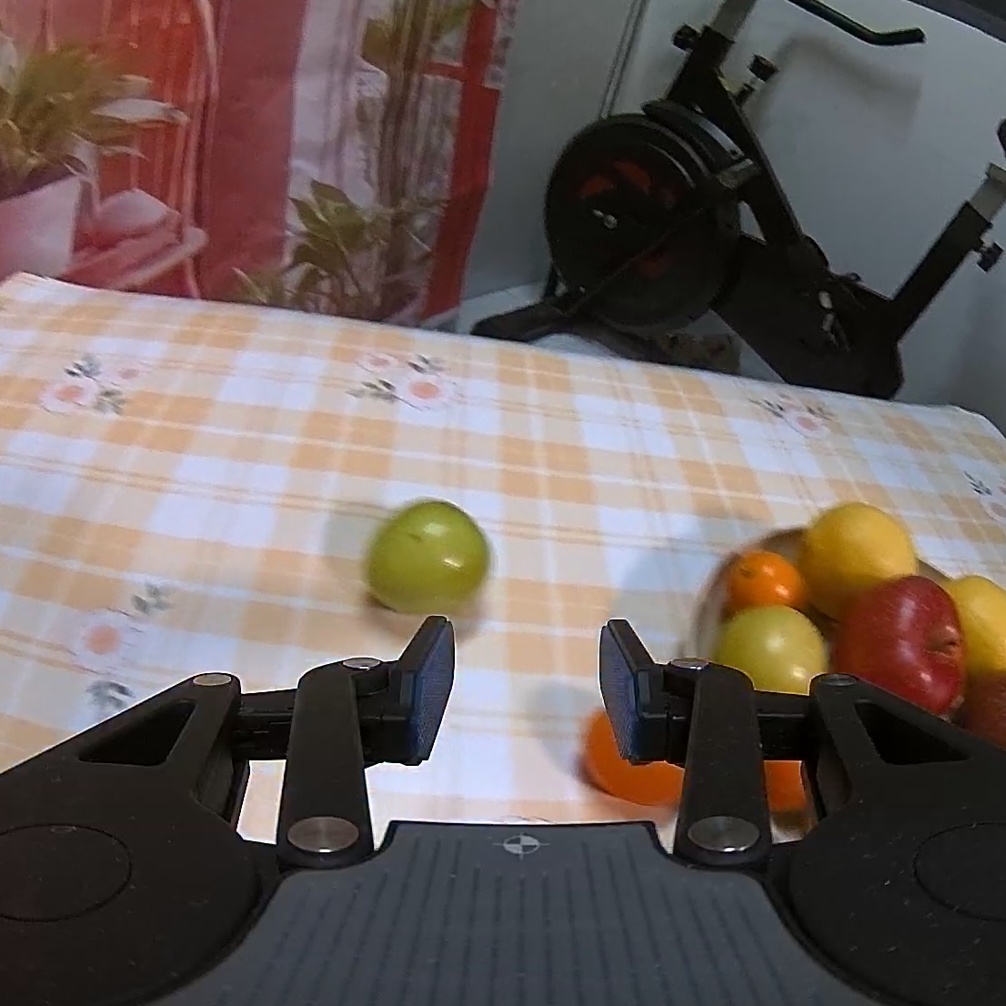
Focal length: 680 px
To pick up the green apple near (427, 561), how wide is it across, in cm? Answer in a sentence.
To grasp the green apple near (427, 561), the gripper must open about 4.6 centimetres.
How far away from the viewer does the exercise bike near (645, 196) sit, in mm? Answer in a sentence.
The exercise bike near (645, 196) has a depth from the camera of 1252 millimetres.
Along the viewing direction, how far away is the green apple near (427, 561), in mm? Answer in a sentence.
In camera coordinates, the green apple near (427, 561) has a depth of 243 millimetres.
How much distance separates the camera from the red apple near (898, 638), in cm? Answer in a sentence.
In this image, the depth of the red apple near (898, 638) is roughly 21.9 centimetres.
